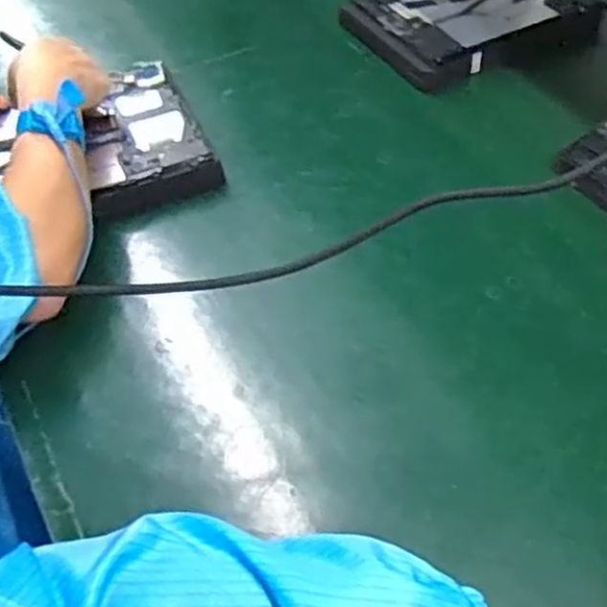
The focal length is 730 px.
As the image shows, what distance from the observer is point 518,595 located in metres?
0.39

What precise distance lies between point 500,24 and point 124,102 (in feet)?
1.22

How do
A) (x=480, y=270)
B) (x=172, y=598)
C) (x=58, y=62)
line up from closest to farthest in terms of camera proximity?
(x=172, y=598)
(x=480, y=270)
(x=58, y=62)

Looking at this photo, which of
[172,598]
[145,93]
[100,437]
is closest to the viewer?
[172,598]

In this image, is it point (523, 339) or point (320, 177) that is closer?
point (523, 339)

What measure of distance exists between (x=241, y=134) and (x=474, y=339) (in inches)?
11.28

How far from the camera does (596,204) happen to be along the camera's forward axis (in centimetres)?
56.6

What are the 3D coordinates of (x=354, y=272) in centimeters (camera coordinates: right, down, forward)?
(3.7, -2.3, 52.2)

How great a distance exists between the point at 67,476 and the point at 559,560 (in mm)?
285

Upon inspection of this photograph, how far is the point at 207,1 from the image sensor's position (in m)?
0.79

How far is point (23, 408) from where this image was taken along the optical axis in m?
0.48

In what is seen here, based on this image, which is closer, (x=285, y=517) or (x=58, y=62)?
(x=285, y=517)

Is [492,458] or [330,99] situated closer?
[492,458]

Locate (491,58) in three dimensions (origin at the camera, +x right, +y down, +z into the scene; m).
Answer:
(0.187, -0.245, 0.701)

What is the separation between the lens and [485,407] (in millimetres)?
459

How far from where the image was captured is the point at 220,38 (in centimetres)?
74.8

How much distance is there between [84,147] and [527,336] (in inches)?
14.40

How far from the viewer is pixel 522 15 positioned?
711mm

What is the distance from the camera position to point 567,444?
444 millimetres

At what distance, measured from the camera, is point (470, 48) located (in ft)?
2.24

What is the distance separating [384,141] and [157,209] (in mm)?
202

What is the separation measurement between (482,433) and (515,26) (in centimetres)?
45.5

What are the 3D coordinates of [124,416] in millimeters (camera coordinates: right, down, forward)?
(-109, 69, 479)
